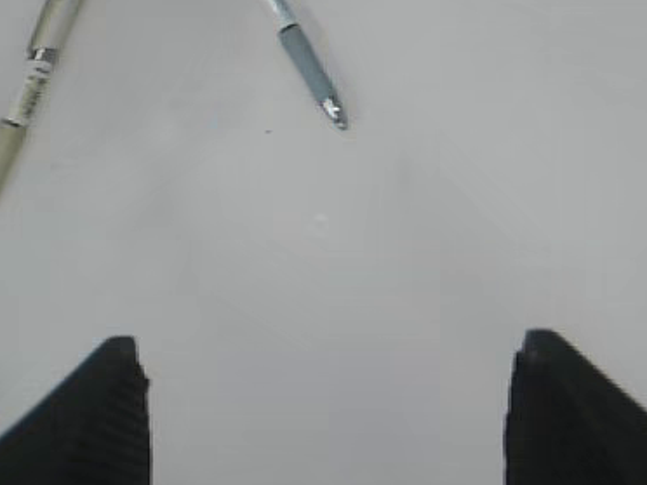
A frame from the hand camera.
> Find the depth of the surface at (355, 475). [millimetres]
405 mm
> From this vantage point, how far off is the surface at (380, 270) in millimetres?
406 mm
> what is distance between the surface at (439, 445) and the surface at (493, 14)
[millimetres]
205 mm
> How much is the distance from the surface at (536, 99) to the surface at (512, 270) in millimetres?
82 mm
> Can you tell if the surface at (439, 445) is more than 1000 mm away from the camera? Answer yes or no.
no
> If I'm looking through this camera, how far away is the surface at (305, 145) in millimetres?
410 mm
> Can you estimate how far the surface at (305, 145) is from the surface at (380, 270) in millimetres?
70 mm
